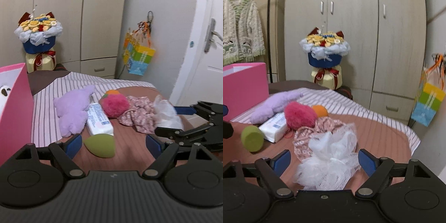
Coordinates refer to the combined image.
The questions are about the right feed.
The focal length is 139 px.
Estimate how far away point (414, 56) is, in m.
0.70
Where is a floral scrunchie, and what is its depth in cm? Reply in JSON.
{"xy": [322, 126], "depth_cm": 22.0}
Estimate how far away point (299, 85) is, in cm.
50.8
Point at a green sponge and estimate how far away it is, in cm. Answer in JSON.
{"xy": [252, 137], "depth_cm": 19.2}
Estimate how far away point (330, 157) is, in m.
0.14
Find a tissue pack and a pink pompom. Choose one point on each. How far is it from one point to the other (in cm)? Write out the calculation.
Tissue pack: pixel (275, 126), depth ≈ 23.5 cm
Pink pompom: pixel (300, 116), depth ≈ 22.0 cm
Difference across the image ≈ 5.1 cm
Depth difference = 23.5 − 22.0 = 1.5 cm
Total distance = √(difference across the image² + depth difference²) = √(5.1² + 1.5²) = 5.3 cm
